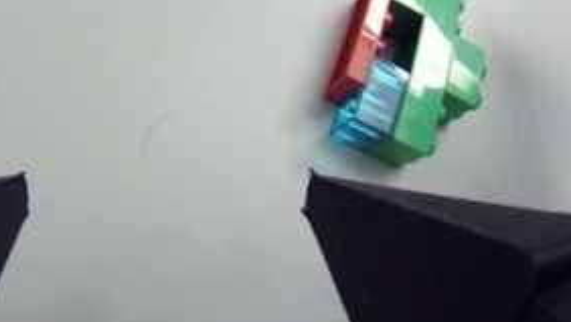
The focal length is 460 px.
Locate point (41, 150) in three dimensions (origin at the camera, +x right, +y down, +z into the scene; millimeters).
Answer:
(-107, -2, 185)

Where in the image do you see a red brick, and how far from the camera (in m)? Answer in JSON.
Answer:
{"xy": [357, 35], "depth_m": 0.201}

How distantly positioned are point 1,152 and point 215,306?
0.389 ft

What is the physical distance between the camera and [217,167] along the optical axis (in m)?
0.203

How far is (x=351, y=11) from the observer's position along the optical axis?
0.232 m

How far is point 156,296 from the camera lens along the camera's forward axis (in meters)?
0.188

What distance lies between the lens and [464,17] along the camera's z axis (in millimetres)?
251

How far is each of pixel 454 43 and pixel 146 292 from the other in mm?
179

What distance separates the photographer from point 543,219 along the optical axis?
0.225ft

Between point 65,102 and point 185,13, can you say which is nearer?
point 65,102

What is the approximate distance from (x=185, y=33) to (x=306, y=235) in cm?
11.0

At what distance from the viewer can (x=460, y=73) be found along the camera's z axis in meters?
0.207

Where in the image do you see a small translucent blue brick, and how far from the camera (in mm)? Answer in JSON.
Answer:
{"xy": [367, 116], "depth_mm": 191}

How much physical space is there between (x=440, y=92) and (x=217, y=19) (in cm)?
11.2

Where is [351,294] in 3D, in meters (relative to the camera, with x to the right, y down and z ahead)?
(0.016, 0.030, 0.102)

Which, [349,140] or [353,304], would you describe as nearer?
[353,304]

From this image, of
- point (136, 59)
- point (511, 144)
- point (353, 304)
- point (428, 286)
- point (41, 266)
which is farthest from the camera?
point (511, 144)

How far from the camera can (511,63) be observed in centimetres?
25.3

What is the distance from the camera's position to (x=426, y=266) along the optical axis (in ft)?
0.251
